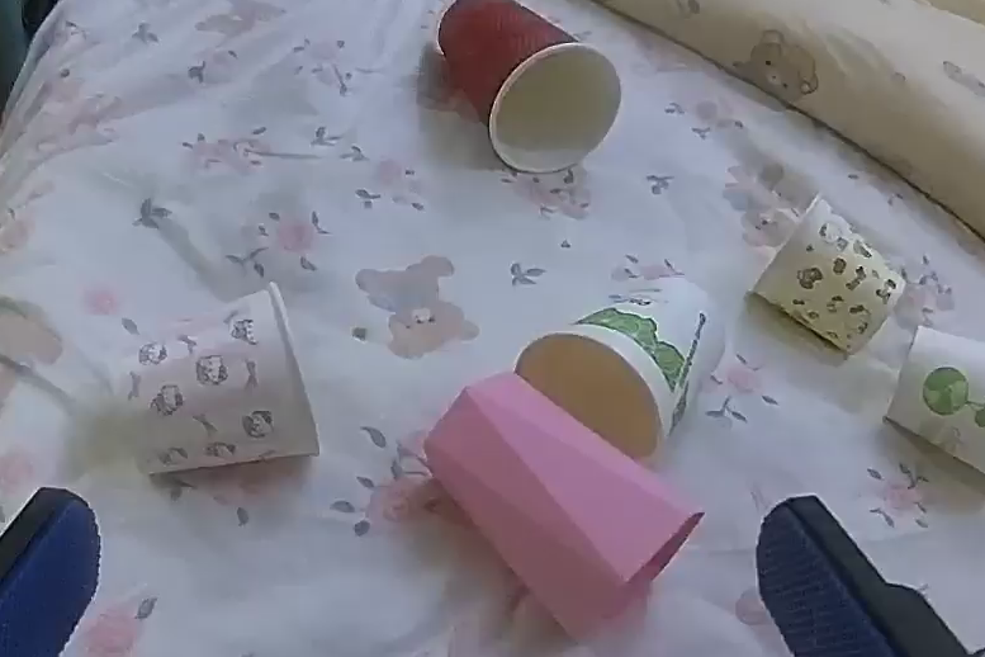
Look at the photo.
- What's the actual width across the red cup seen at (x=544, y=94) (meters)?
= 0.073
- What's the distance to the red cup seen at (x=544, y=94) from the camera position (meters)?
= 0.443
